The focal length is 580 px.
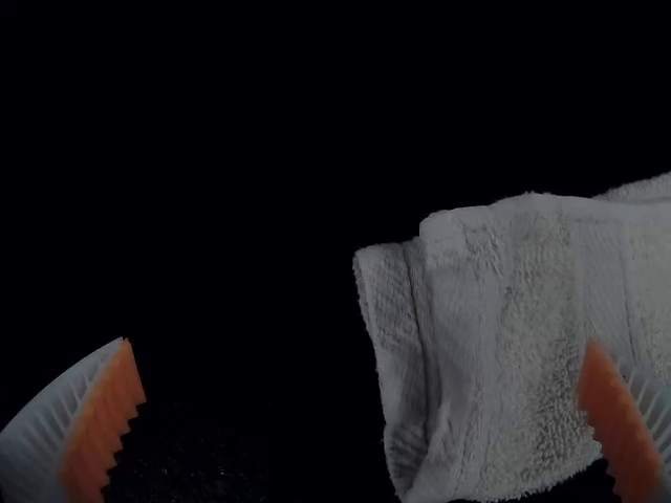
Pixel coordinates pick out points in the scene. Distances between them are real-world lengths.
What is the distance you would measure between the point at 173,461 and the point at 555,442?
0.438ft

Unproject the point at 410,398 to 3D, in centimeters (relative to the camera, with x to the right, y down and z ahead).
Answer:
(1.4, 4.3, 17.6)

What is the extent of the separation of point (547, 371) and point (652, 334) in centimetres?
4.7

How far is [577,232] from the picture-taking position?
186 millimetres

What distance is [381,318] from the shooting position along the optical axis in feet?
0.595

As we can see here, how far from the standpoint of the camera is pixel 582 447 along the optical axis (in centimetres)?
17.4

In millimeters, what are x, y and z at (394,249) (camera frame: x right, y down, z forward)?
(9, -4, 183)

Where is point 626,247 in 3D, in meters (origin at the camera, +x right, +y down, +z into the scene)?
(0.095, -0.005, 0.191)

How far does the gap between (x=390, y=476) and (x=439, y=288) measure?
0.062m

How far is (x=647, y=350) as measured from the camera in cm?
18.5

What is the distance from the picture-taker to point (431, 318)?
17.8cm

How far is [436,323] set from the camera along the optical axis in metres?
0.178

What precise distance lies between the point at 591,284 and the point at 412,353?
0.068 meters

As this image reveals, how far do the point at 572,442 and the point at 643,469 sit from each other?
104 mm

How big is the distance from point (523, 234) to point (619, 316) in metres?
0.049

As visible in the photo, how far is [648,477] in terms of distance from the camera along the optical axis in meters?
0.076

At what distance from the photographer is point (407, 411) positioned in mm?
176

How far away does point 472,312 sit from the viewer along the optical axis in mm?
178
